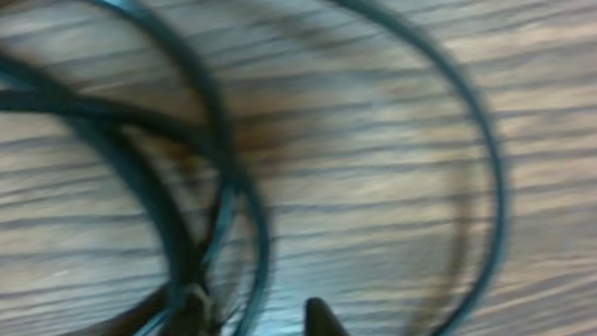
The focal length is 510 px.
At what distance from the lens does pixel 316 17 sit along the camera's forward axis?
0.130m

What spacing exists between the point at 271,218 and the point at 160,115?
41 millimetres

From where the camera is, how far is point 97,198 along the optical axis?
13.2 centimetres

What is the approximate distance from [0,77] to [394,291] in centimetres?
12.0

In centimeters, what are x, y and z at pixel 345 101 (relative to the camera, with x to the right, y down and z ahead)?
(1.2, -1.8, 13.5)

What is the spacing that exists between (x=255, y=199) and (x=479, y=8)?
0.079 metres

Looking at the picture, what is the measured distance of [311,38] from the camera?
13.1 centimetres

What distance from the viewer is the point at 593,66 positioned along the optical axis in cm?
14.2

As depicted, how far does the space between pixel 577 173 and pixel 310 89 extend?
0.080 metres

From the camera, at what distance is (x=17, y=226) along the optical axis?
0.131 metres

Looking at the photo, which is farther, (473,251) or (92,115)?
(473,251)

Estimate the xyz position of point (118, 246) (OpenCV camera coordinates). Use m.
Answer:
(-0.049, 0.021, 0.136)

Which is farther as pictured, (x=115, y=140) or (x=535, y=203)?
(x=535, y=203)

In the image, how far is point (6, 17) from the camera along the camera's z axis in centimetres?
12.0

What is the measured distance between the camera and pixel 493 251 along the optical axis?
149 mm

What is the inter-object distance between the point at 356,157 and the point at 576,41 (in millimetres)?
68

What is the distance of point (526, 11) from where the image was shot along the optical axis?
136mm

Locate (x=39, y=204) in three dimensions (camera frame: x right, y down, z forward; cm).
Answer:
(-6.9, 1.0, 13.1)

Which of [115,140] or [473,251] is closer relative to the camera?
[115,140]

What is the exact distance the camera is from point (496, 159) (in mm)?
144

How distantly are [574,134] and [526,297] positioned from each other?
49 millimetres
